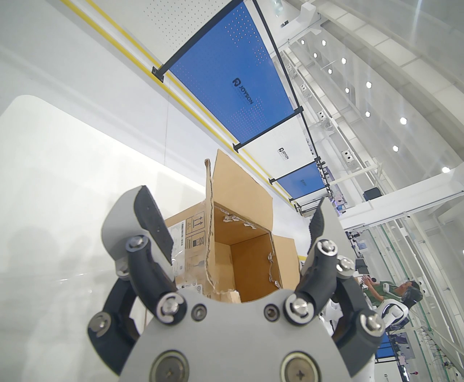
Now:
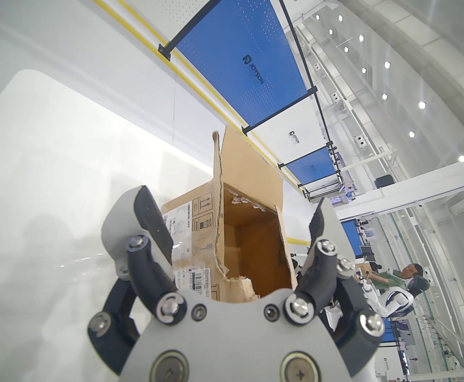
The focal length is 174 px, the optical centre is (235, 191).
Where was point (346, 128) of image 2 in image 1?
[332, 144]
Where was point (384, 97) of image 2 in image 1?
[367, 114]
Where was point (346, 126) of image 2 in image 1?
[332, 142]
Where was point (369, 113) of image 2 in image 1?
[354, 129]
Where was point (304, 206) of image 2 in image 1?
[296, 220]
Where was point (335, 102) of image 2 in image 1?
[322, 119]
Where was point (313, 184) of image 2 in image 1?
[304, 198]
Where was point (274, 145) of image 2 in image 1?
[265, 161]
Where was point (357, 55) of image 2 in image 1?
[341, 76]
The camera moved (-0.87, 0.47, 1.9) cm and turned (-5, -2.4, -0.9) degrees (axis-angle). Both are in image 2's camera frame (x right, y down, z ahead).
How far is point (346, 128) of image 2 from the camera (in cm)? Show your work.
In image 1: (332, 144)
Lens distortion: small
With the camera's turn undone = (332, 144) rotated by (5, 2.4, 0.9) degrees = (346, 128)
Parallax in x = 346 - 346 = 0 px, too small to triangulate
Depth ≈ 722.8 cm
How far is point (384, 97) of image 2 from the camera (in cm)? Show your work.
In image 1: (367, 114)
Lens distortion: too large to triangulate
Depth ≈ 686.4 cm
